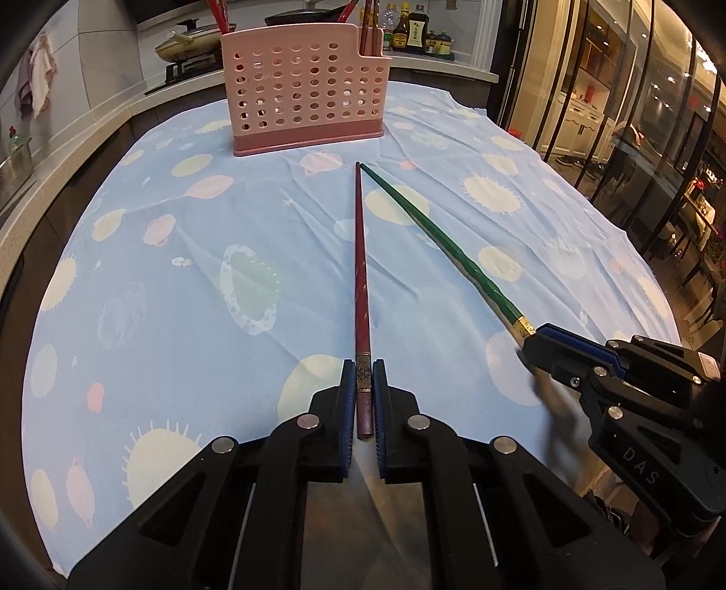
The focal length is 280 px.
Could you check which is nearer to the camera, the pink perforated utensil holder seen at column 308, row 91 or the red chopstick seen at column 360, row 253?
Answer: red chopstick
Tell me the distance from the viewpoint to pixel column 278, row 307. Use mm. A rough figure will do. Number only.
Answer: 151
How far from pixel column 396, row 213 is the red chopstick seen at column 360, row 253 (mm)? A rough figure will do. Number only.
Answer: 57
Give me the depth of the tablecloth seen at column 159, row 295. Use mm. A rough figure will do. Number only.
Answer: 149
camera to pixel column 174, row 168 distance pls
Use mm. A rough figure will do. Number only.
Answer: 250
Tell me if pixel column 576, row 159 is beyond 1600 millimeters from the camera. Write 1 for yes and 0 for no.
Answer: 1
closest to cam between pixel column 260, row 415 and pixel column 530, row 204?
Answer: pixel column 260, row 415
